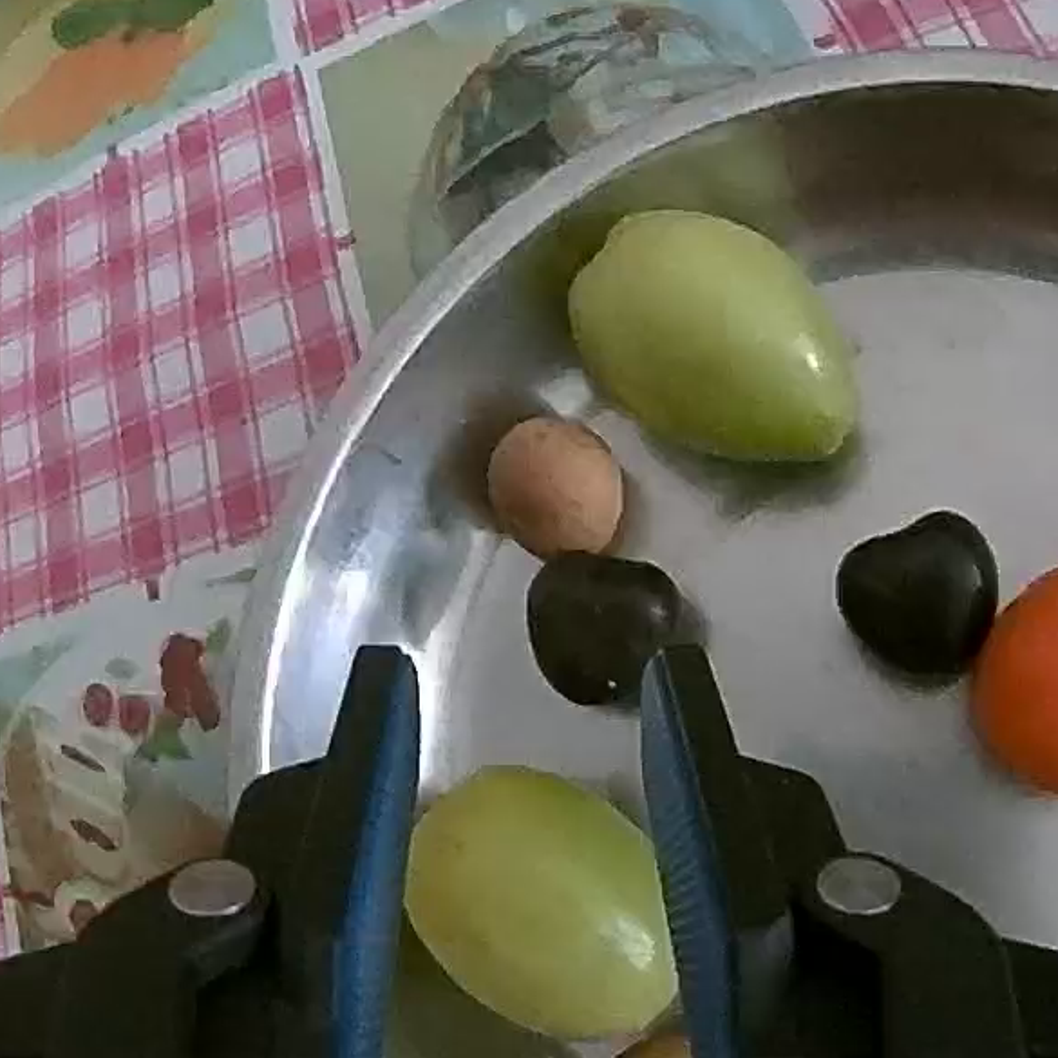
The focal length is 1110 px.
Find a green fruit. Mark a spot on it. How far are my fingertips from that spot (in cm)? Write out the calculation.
Where the fingertips would meet: pixel (529, 703), depth ≈ 12.9 cm
Green fruit: pixel (700, 322), depth ≈ 17.5 cm
Forward = object depth − fingertip depth = 17.5 − 12.9 = 4.6 cm
Right of the fingertips ≈ 2.8 cm
Down from the fingertips ≈ -4.8 cm
Straight-line distance = √(forward² + right² + down²) = √(4.6² + 2.8² + (-4.8)²) = 7.2 cm
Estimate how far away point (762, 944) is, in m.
0.070
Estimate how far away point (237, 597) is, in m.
0.223
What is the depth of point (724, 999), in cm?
6.8
